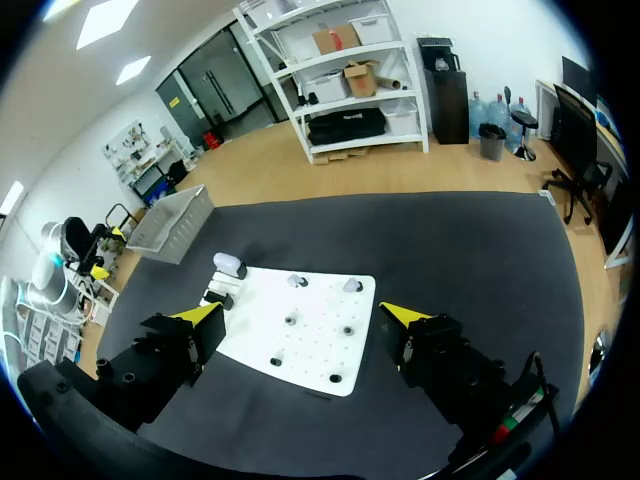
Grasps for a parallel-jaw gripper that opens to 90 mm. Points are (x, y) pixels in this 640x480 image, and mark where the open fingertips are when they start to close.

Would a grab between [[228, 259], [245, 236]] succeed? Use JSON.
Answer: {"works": false, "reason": "finger_hits_object"}

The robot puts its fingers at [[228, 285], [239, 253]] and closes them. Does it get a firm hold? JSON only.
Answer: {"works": true}

